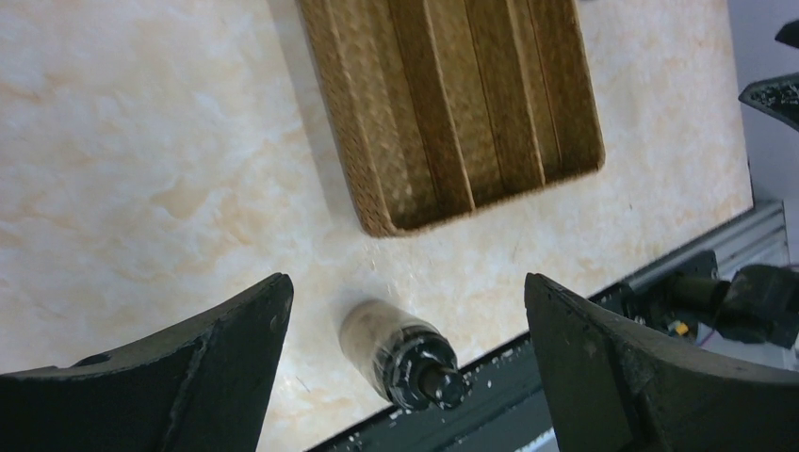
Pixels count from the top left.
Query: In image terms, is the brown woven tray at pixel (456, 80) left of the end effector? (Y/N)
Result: N
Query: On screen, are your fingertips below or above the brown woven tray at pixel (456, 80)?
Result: below
